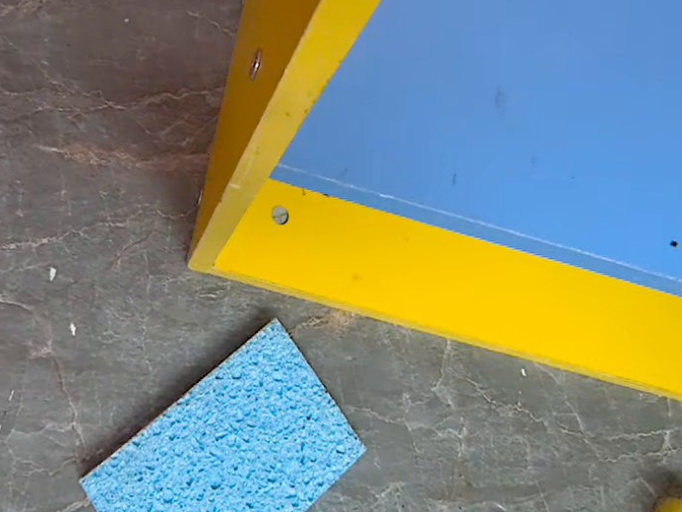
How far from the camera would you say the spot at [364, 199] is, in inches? 9.3 in.
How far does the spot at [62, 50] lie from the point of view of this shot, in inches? 13.9 in.
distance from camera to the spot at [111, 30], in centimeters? 36.6 cm.
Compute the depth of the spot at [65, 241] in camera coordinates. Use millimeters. 329 mm.
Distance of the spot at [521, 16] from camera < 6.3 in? Nope.
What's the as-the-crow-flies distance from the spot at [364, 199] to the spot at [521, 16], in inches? 4.0 in.
